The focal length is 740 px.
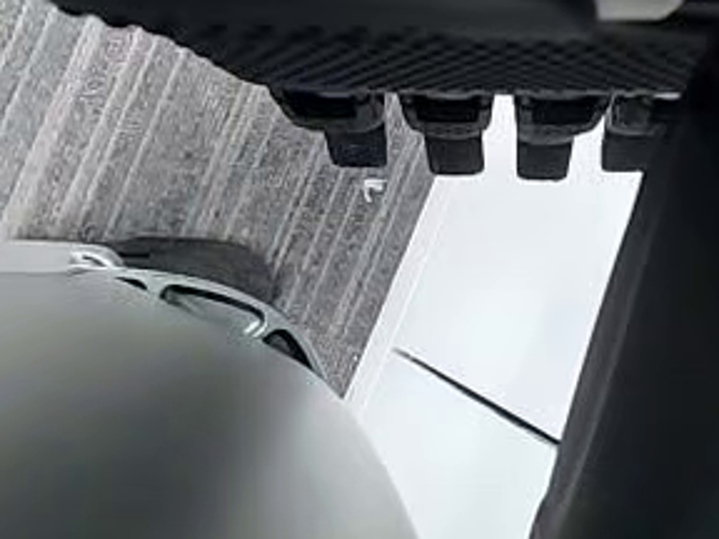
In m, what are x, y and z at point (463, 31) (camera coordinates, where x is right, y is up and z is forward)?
(0.009, 0.020, 0.063)

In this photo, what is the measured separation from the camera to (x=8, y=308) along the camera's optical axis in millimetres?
177

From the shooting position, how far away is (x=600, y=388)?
0.059 meters

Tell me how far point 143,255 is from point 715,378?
0.597m

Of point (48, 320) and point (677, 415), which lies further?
point (48, 320)

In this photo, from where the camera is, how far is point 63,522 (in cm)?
8.4

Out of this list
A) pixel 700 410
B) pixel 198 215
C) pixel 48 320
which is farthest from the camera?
pixel 198 215

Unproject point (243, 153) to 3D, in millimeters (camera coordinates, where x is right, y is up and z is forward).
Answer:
(-87, 92, 621)

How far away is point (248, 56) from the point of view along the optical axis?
8.0 centimetres

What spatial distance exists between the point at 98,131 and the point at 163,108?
4.9 cm

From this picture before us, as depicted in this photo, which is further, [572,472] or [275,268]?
[275,268]

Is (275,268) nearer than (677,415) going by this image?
No

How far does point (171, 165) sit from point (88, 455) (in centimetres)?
54.3

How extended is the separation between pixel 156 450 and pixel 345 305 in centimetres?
53.6

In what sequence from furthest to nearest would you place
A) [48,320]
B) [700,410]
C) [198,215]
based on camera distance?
[198,215]
[48,320]
[700,410]

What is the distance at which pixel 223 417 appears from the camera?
129mm

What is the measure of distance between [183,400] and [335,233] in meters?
0.510

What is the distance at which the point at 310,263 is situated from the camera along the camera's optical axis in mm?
630

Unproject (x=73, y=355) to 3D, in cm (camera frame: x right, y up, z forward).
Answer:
(-4.6, -1.5, 13.5)

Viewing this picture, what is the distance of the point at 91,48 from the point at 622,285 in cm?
61.2

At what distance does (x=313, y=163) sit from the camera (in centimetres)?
62.7

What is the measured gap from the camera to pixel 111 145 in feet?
2.004

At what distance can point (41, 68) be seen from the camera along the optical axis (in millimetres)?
604
